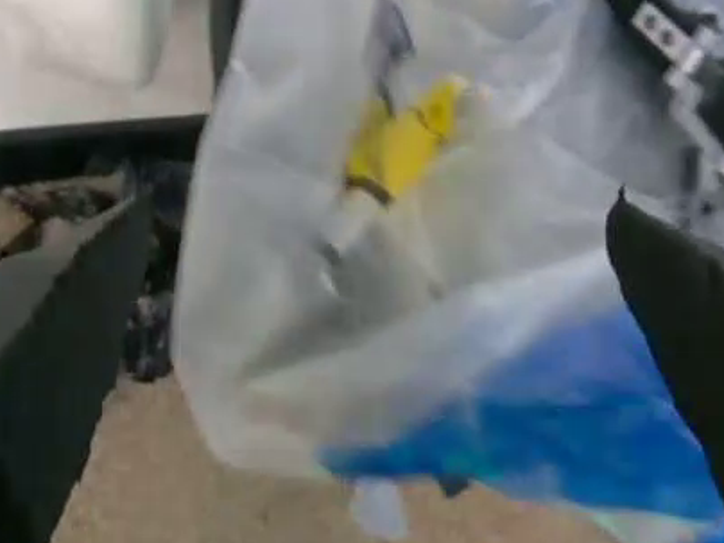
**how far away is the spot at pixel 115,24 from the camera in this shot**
about 314 mm

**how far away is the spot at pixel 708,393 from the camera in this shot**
about 99 mm

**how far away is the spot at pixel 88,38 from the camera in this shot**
about 317 mm

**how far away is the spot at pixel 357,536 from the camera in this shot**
about 524 mm

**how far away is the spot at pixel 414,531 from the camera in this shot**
about 552 mm

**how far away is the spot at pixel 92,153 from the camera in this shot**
about 534 mm

